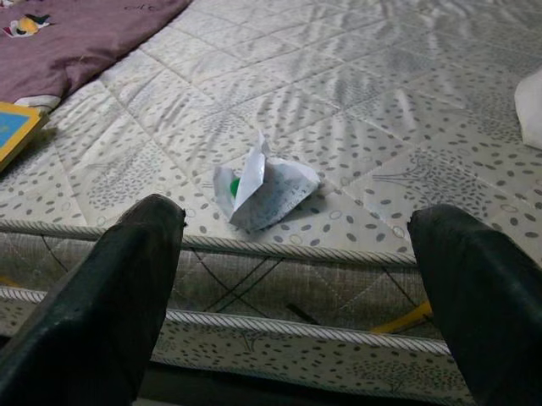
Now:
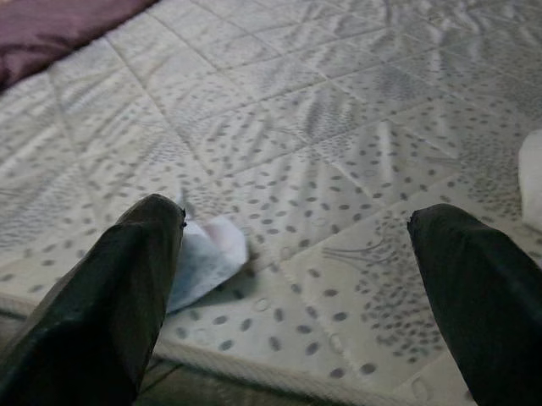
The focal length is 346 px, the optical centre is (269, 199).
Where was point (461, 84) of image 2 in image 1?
[457, 56]
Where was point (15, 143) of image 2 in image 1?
[94, 132]
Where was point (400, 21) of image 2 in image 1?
[396, 13]
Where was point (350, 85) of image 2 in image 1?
[365, 65]
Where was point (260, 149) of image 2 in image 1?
[303, 116]
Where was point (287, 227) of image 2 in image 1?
[341, 165]
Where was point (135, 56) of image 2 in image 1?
[172, 60]
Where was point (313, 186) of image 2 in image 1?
[354, 137]
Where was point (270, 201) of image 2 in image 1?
[322, 150]
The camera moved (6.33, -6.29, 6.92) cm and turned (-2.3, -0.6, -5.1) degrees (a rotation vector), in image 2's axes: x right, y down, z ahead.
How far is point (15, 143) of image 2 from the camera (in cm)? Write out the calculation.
Match in image 1: (94, 132)
Lens distortion: small
Without the rotation = (94, 132) rotated by (2.3, 0.6, 5.1) degrees = (104, 103)
Parallax in x = 104 - 15 = 89 px
Pixels from centre = 104 - 269 = -165 px
Depth = (focal length * move right - pixels from centre * move ahead) / parallax = (346 * 6.33 - (-165) * 6.92) / 89 = (2190.18 - (-1141.8)) / 89 = 3331.98 / 89 = 37.4 cm
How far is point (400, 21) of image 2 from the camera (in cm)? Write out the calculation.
Match in image 1: (396, 13)
Lens distortion: small
Without the rotation = (396, 13) rotated by (2.3, 0.6, 5.1) degrees = (420, 7)
Parallax in x = 420 - 400 = 20 px
Pixels from centre = 420 - 269 = 151 px
Depth = (focal length * move right - pixels from centre * move ahead) / parallax = (346 * 6.33 - 151 * 6.92) / 20 = (2190.18 - 1044.92) / 20 = 1145.26 / 20 = 57.3 cm
